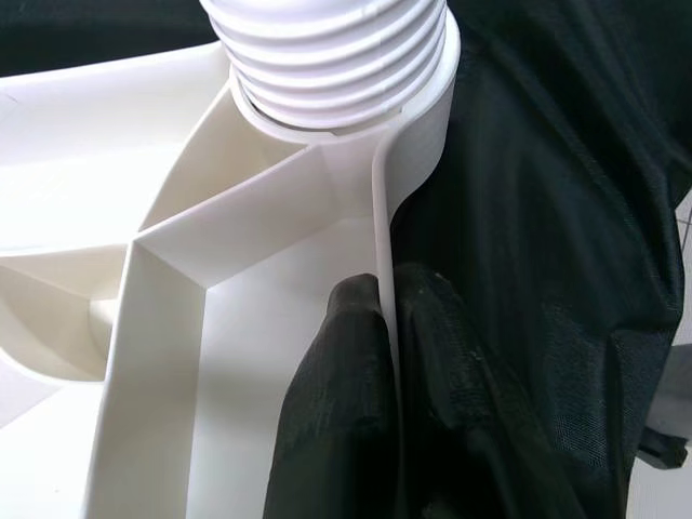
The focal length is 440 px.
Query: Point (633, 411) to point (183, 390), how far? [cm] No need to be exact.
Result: I'd say 12 cm.
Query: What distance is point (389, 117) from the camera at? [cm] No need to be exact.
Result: I'd say 10 cm.
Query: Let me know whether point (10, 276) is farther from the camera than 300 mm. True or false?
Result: False.
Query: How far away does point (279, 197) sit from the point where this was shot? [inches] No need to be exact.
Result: Roughly 5 in.
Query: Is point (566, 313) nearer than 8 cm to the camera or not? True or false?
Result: False.
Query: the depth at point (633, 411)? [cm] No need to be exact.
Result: Approximately 11 cm.
